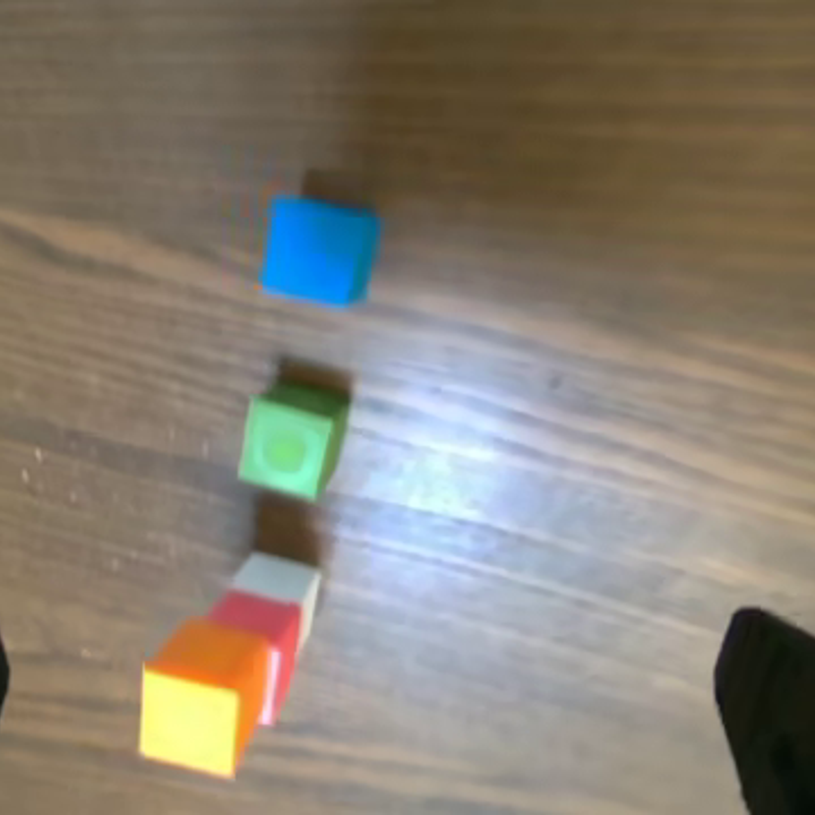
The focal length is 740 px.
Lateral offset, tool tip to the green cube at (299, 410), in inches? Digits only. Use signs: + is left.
0.8
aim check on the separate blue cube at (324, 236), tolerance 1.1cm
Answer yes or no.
No.
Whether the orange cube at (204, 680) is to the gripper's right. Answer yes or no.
No.
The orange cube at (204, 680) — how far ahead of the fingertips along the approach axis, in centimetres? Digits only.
6.1
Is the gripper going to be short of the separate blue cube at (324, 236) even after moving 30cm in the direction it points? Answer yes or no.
No.
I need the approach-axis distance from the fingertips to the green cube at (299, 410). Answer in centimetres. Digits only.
12.0
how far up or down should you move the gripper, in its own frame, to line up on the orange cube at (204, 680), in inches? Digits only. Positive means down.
3.0
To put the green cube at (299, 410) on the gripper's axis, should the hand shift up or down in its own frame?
down
